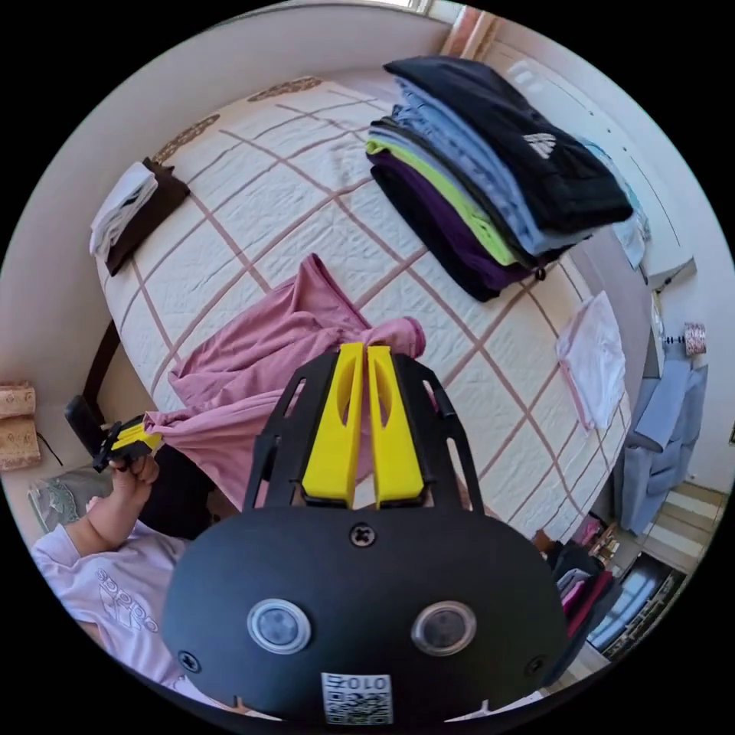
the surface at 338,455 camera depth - 6.9 cm
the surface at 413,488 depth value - 6.1 cm
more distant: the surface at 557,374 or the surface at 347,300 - The surface at 557,374
